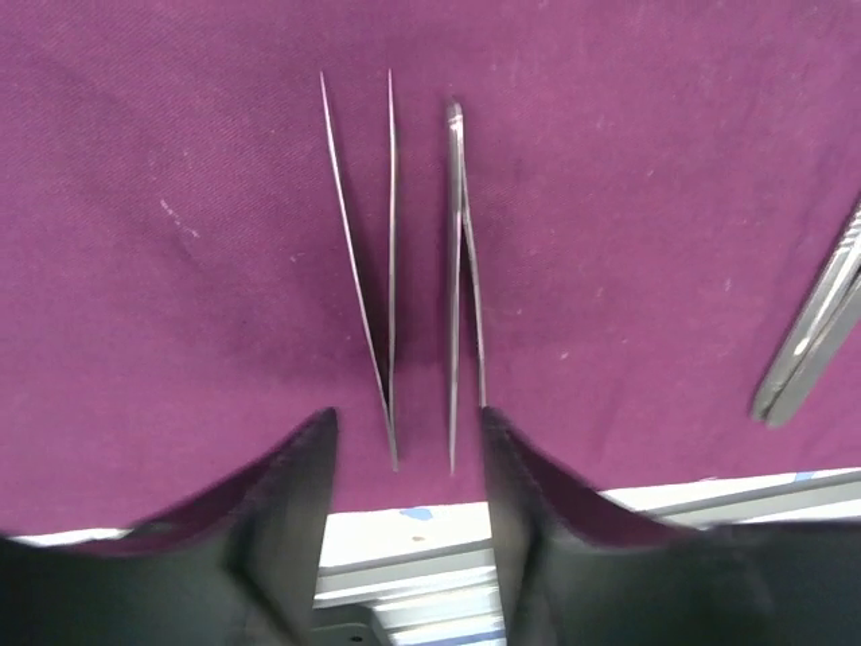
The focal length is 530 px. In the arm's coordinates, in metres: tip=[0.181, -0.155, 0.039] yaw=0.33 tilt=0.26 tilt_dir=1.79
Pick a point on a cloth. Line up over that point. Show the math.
Cloth: at (665, 148)
Spot straight below the gripper: (410, 357)
Offset right in the image ≈ 0.067 m
Offset up in the image ≈ 0.067 m
Image right, in the arm's axes = (cos(yaw), sin(yaw)) = (cos(0.33), sin(0.33)) = (0.946, 0.324)
Image up, in the arm's axes = (-sin(yaw), cos(yaw)) = (-0.324, 0.946)
Move = offset right × image right + offset up × image up = 0.067 × (0.946, 0.324) + 0.067 × (-0.324, 0.946) = (0.042, 0.085) m
New position = tip + move = (0.181, -0.155) + (0.042, 0.085) = (0.223, -0.070) m
Distance to move = √(0.042² + 0.085²) = 0.095 m
Already lined up (within 0.02 m)? 0.095 ≥ 0.02, so no
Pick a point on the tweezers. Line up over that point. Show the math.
Tweezers: at (829, 315)
Spot straight below the gripper: (410, 357)
Offset right in the image ≈ 0.136 m
Offset up in the image ≈ 0.015 m
Image right, in the arm's axes = (cos(yaw), sin(yaw)) = (cos(0.33), sin(0.33)) = (0.946, 0.324)
Image up, in the arm's axes = (-sin(yaw), cos(yaw)) = (-0.324, 0.946)
Move = offset right × image right + offset up × image up = 0.136 × (0.946, 0.324) + 0.015 × (-0.324, 0.946) = (0.124, 0.058) m
New position = tip + move = (0.181, -0.155) + (0.124, 0.058) = (0.305, -0.097) m
Distance to move = √(0.124² + 0.058²) = 0.137 m
Already lined up (within 0.02 m)? 0.137 ≥ 0.02, so no
